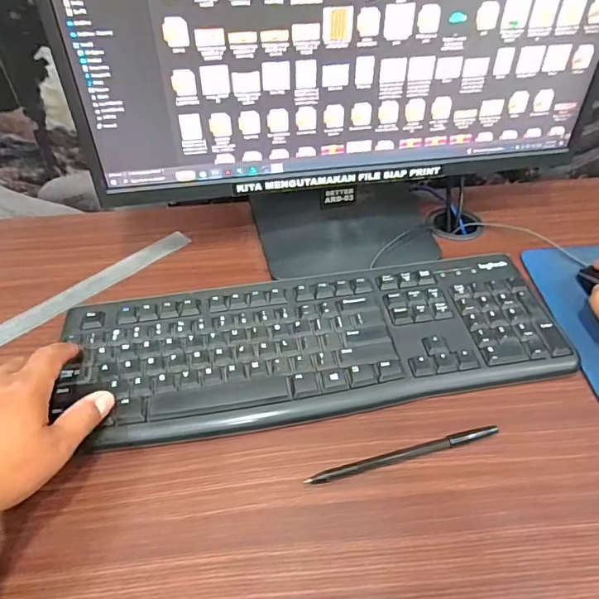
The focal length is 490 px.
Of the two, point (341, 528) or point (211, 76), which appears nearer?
point (341, 528)

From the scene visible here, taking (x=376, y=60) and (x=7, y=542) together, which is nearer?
(x=7, y=542)

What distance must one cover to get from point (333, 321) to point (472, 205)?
1.130 feet

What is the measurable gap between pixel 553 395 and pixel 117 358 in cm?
36.3

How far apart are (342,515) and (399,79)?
0.373 meters

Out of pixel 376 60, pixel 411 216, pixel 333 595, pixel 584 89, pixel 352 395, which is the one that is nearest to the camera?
pixel 333 595

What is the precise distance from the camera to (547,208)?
2.168 feet

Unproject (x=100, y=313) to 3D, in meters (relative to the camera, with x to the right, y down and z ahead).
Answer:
(-0.185, 0.013, 0.453)

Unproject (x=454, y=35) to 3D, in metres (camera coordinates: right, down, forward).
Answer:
(0.136, -0.232, 0.427)

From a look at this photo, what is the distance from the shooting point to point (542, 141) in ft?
1.690

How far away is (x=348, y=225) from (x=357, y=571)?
1.164 ft

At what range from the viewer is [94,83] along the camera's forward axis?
0.407m

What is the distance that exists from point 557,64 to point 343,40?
213 millimetres

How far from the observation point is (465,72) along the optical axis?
1.488 feet

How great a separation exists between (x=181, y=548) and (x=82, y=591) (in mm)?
63

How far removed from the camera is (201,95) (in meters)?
0.428

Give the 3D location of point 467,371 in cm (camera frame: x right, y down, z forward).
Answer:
(13.9, 6.0, 40.2)

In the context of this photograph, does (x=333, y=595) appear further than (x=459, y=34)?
No

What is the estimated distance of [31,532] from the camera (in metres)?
0.333

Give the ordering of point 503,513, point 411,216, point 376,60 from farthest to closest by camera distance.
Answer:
1. point 411,216
2. point 376,60
3. point 503,513

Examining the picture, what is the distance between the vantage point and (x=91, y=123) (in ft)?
1.402

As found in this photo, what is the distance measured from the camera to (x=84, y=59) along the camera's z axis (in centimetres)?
39.4

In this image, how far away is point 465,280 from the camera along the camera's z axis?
474 mm
